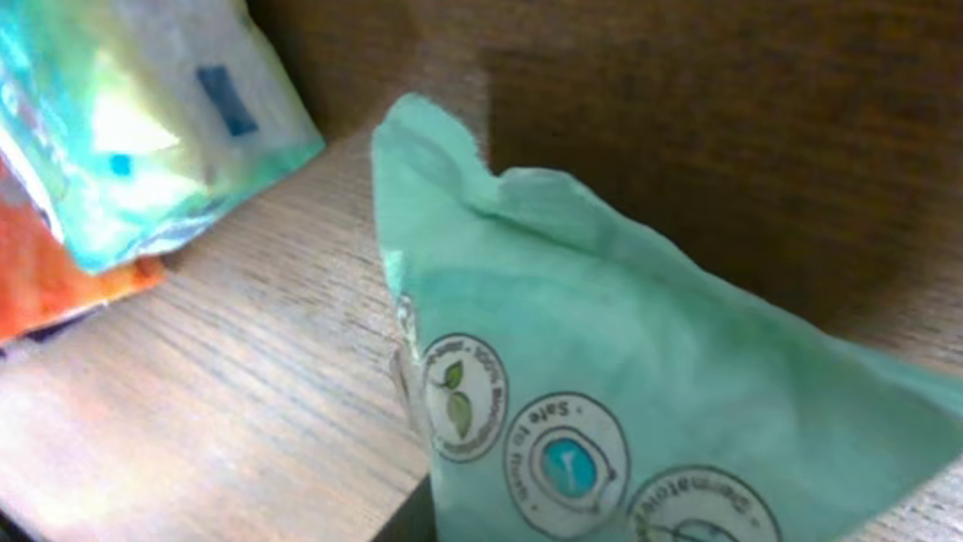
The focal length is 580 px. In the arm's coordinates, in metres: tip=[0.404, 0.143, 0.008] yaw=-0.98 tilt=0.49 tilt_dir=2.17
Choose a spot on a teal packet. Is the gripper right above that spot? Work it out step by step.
Teal packet: at (677, 438)
Going straight down, the gripper lands at: (589, 435)
Offset right in the image ≈ 0.023 m
Offset up in the image ≈ 0.030 m
Image right, in the arm's axes = (cos(yaw), sin(yaw)) = (cos(-0.98), sin(-0.98)) = (0.557, -0.830)
Image up, in the arm's axes = (-sin(yaw), cos(yaw)) = (0.830, 0.557)
Move = offset right · image right + offset up · image up = 0.023 · (0.557, -0.830) + 0.030 · (0.830, 0.557) = (0.038, -0.002) m
New position = tip + move = (0.404, 0.143) + (0.038, -0.002) = (0.442, 0.141) m
Length of the move = √(0.038² + (-0.002)²) = 0.038 m
Lined up (within 0.02 m)? 0.038 ≥ 0.02, so no
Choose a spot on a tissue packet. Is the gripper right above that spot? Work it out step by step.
Tissue packet: at (149, 124)
Going straight down, the gripper lands at: (589, 435)
Offset right in the image ≈ -0.068 m
Offset up in the image ≈ 0.055 m
Image right, in the arm's axes = (cos(yaw), sin(yaw)) = (cos(-0.98), sin(-0.98)) = (0.557, -0.830)
Image up, in the arm's axes = (-sin(yaw), cos(yaw)) = (0.830, 0.557)
Move = offset right · image right + offset up · image up = -0.068 · (0.557, -0.830) + 0.055 · (0.830, 0.557) = (0.008, 0.087) m
New position = tip + move = (0.404, 0.143) + (0.008, 0.087) = (0.412, 0.230) m
Length of the move = √(0.008² + 0.087²) = 0.087 m
Lined up (within 0.02 m)? 0.087 ≥ 0.02, so no
